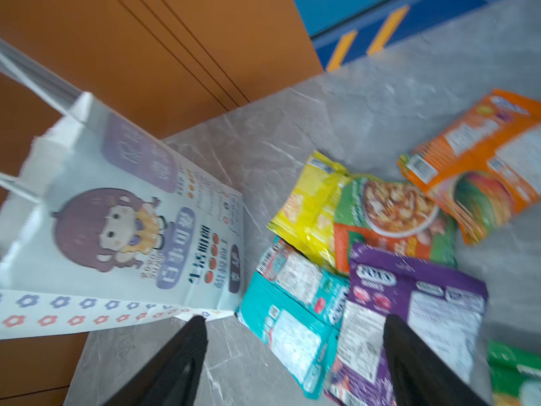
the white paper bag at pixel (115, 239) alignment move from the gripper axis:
Left: 16.8 cm, then down: 4.4 cm
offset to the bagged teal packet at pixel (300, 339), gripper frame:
Right: 1.0 cm, then down: 17.9 cm, then forward: 11.1 cm
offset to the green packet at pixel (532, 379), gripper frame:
Right: 20.0 cm, then down: 12.4 cm, then forward: 4.1 cm
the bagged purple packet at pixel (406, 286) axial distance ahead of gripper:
11.2 cm
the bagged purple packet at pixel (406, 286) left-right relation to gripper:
Right
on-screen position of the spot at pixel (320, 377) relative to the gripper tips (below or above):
Below
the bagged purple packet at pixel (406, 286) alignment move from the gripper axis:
Right: 12.1 cm, then down: 10.0 cm
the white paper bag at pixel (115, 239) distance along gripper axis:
11.7 cm
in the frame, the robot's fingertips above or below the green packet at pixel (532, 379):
Above
